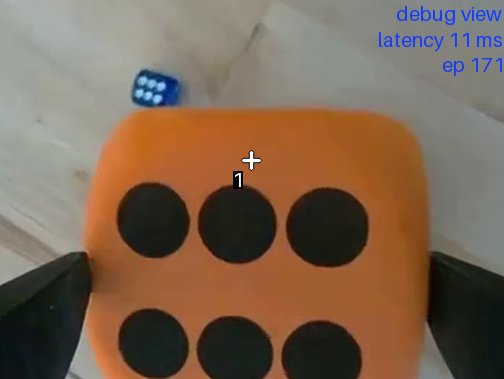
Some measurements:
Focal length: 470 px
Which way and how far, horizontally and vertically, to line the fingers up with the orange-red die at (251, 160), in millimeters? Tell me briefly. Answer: Needs 2 mm left and 27 mm up to point at the orange-red die at (251, 160).
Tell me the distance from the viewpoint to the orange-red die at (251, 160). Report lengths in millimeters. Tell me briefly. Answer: I'd estimate 100 mm.
